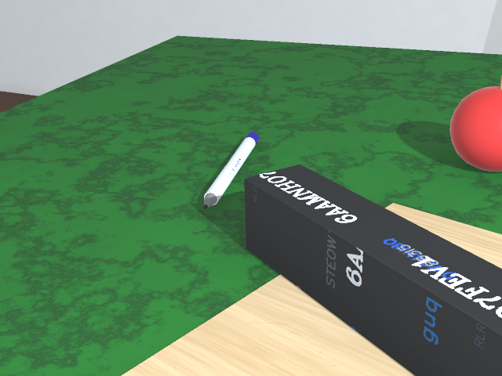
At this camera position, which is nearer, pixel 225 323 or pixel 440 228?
pixel 225 323

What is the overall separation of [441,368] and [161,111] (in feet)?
1.510

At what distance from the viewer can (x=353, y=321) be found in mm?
352

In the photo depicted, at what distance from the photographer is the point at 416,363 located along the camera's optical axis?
0.316 metres

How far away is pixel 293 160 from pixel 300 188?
0.176m

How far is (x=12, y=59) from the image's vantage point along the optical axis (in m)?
3.503

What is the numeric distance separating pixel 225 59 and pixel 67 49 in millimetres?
2614

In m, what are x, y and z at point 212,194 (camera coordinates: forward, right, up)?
(0.491, -0.027, -0.005)

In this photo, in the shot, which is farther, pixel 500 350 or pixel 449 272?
pixel 449 272

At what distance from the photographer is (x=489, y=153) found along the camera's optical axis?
515 mm

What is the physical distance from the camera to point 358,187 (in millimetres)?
520

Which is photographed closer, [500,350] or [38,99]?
[500,350]

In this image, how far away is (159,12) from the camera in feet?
9.969

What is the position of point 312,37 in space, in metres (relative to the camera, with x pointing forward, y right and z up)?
(2.778, 0.240, 0.587)

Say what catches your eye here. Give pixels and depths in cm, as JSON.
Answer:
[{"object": "pen", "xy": [230, 171], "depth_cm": 52.9}]

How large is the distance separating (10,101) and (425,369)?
3400 millimetres

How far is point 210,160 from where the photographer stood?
57.7cm

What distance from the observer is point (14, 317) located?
0.372m
